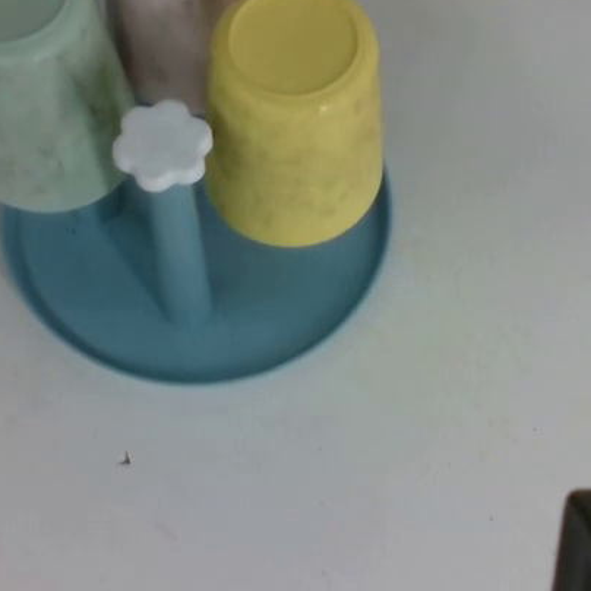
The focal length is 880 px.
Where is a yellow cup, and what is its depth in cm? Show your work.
Position in the image: (293, 94)
Opposite edges: (208, 114), (379, 114)
Apparent size = 379 - 208 = 171 px
Physical size: about 6.2 cm
Depth = focal length * physical size / apparent size = 880 * 6.2 / 171 = 31.9 cm
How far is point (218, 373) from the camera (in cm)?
41.2
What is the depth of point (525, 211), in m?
0.448
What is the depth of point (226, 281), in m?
0.428
